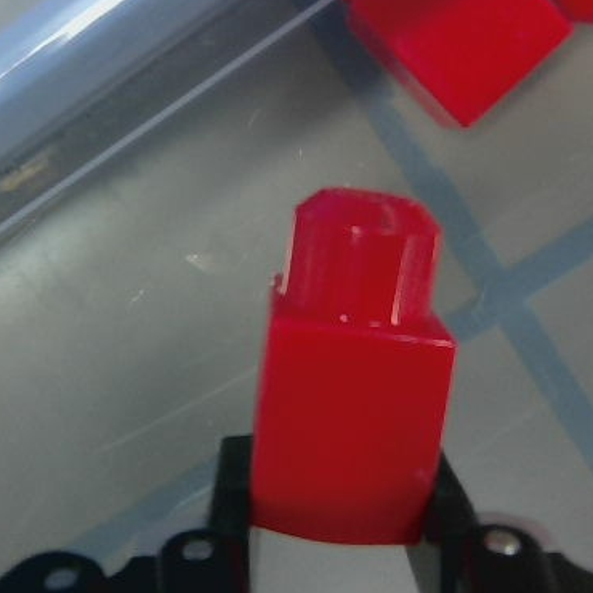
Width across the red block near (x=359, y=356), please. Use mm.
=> Somewhere near 30 mm.
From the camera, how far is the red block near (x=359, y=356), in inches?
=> About 4.7 in from the camera.
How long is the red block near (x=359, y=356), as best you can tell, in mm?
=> It's 58 mm long.
